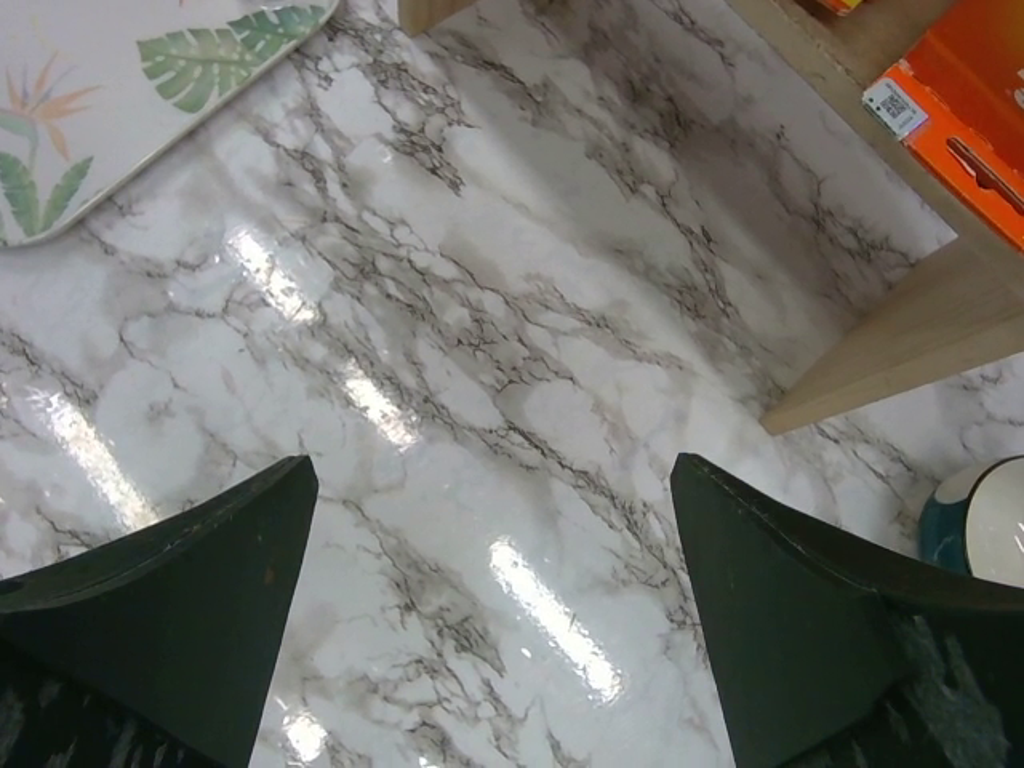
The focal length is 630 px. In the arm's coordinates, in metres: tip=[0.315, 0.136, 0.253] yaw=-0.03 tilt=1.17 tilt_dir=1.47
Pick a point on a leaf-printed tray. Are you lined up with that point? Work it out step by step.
Leaf-printed tray: pixel (108, 80)
Going straight down, the gripper lands at: (444, 534)
Error right in the picture ≈ -0.230 m
Error up in the picture ≈ 0.291 m
Picture right, in the arm's axes = (cos(yaw), sin(yaw)) = (cos(-0.03), sin(-0.03)) = (1.000, -0.030)
Picture up, in the arm's axes = (-sin(yaw), cos(yaw)) = (0.030, 1.000)
Move = error right × picture right + error up × picture up = -0.230 × (1.000, -0.030) + 0.291 × (0.030, 1.000) = (-0.221, 0.298) m
New position = tip + move = (0.315, 0.136) + (-0.221, 0.298) = (0.094, 0.434) m
Distance to move = √((-0.221)² + 0.298²) = 0.371 m
Lined up (within 0.02 m)? 0.371 ≥ 0.02, so no
